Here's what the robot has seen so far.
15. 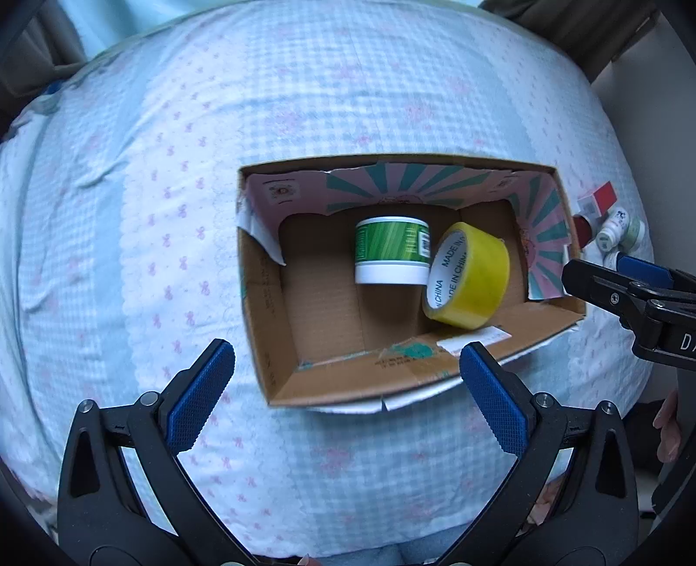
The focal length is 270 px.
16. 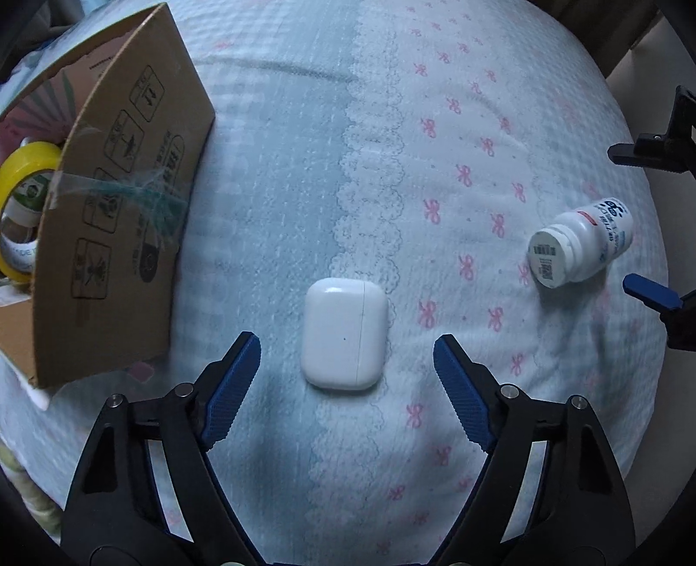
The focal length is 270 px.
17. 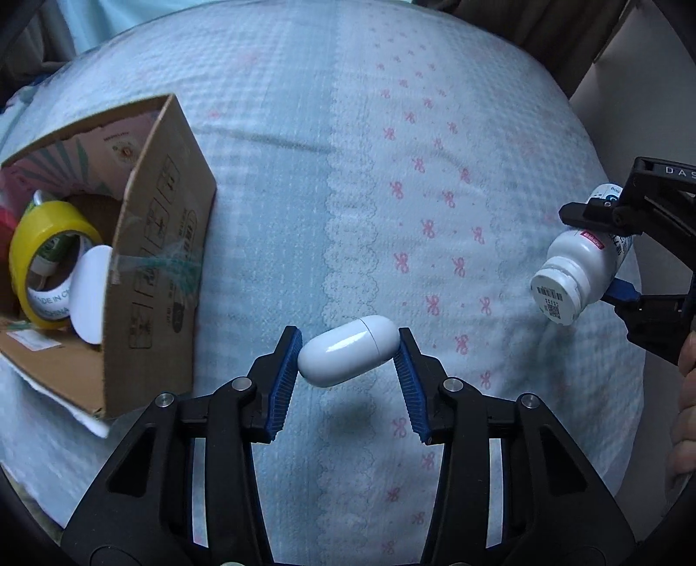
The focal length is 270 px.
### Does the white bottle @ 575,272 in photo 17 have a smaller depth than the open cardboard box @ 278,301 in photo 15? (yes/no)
yes

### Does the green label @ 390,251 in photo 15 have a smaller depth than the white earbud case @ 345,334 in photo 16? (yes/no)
no

